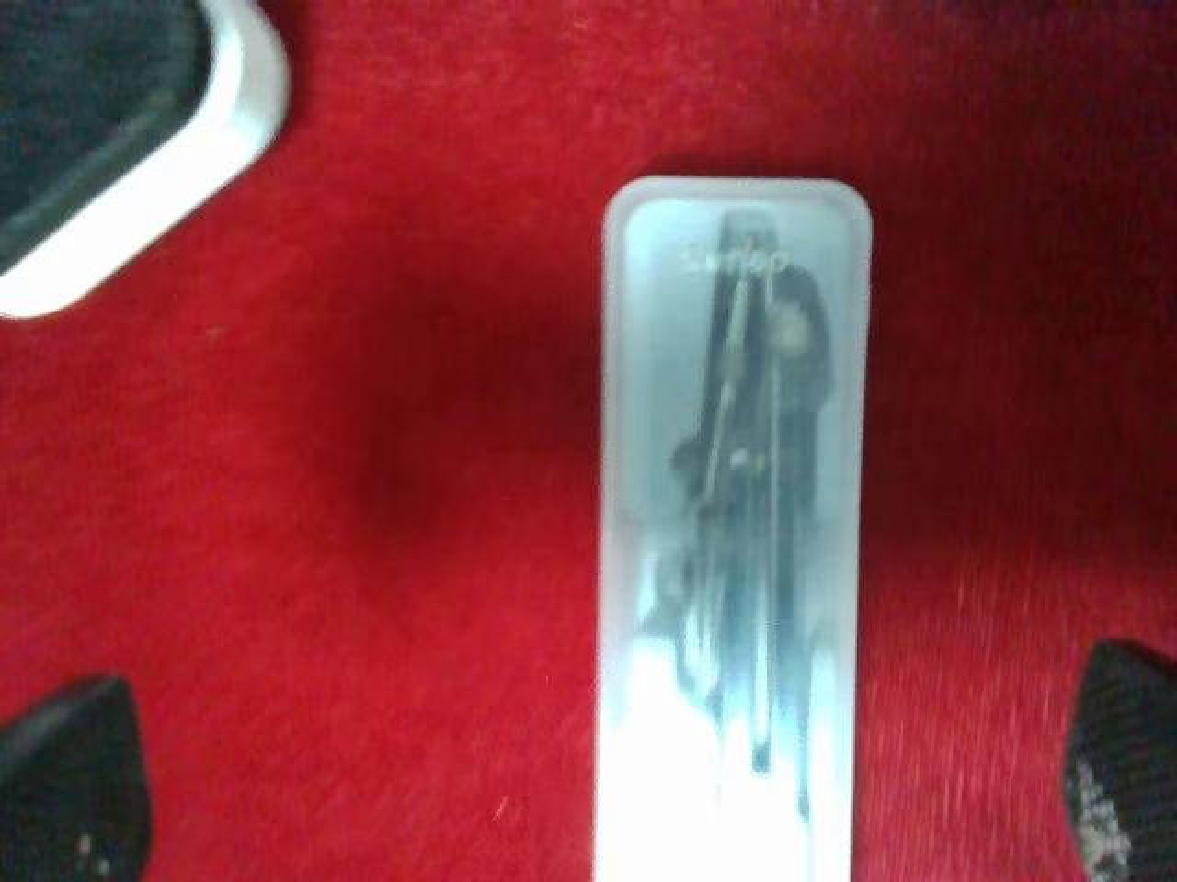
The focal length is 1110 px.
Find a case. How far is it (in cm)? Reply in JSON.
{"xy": [738, 293], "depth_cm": 15.2}
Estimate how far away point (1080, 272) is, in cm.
14.8
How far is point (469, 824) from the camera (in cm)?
15.9
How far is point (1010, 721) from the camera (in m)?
0.150
